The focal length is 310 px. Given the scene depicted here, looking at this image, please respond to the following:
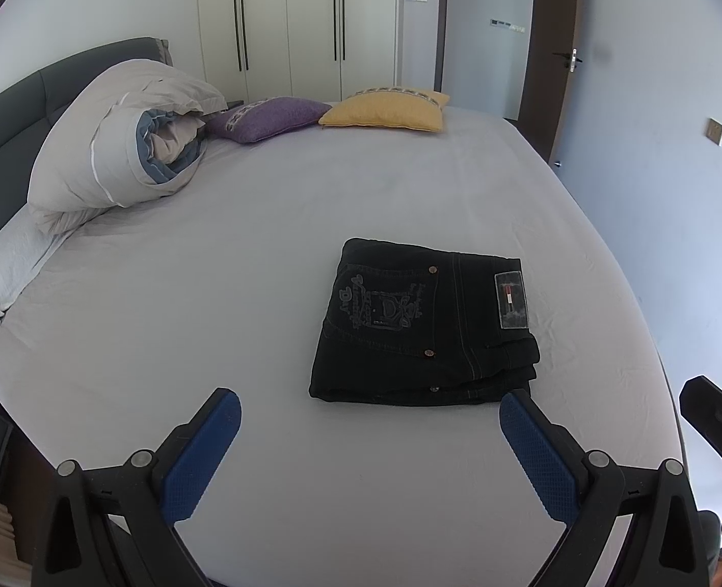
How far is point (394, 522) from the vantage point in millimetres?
278

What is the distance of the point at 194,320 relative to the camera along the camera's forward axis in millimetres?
486

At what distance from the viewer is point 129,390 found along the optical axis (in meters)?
0.387

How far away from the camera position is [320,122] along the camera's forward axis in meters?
1.199

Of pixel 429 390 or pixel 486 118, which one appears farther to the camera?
pixel 486 118

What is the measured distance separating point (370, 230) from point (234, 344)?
0.347 m

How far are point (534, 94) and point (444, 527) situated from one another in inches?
130.29

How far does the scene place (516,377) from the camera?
1.199ft

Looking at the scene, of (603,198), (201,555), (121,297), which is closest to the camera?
(201,555)

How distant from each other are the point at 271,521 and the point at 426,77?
3.530 m

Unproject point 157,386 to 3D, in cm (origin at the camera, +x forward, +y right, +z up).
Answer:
(39.5, -31.2, -13.7)

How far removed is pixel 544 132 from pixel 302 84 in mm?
2176

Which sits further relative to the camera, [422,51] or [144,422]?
[422,51]

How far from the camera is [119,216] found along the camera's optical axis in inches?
31.46

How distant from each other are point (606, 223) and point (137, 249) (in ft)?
7.981

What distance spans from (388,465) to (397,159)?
0.830 m

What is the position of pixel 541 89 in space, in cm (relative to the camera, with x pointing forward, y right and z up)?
(207.0, 160.1, 187.6)

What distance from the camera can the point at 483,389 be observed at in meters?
0.363

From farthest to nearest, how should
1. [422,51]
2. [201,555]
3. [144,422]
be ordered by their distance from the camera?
[422,51]
[144,422]
[201,555]

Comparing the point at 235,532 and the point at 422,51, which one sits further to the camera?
the point at 422,51

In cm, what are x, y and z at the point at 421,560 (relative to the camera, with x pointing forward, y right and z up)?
(24.3, 6.2, -28.3)

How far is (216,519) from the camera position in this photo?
0.892 feet

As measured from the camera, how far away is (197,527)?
0.857 feet
